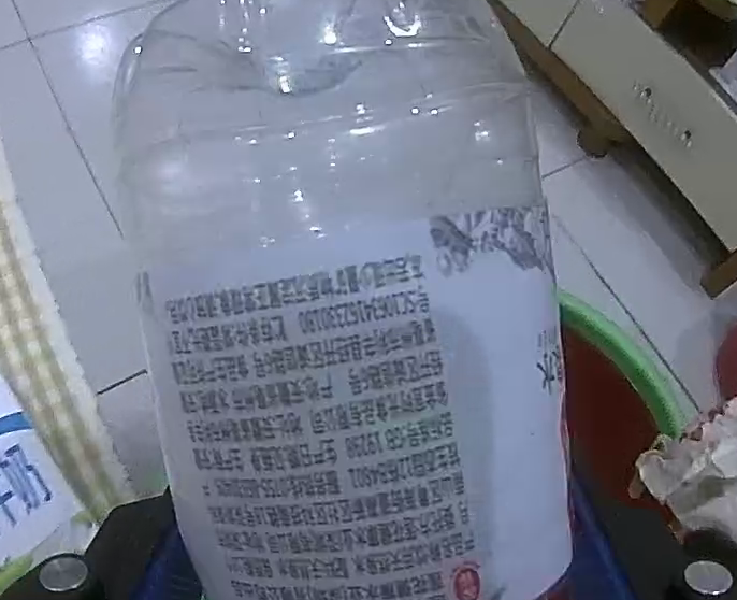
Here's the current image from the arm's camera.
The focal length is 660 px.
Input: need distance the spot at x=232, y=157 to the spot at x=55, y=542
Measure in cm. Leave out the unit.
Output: 17.0
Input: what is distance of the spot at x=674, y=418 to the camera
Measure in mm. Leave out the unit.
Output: 287
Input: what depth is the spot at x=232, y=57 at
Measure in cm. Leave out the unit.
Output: 9.3
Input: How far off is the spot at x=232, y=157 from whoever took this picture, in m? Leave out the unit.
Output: 0.087
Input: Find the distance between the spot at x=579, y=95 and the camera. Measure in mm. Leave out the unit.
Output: 1058
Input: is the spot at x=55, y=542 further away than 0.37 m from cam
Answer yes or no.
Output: no
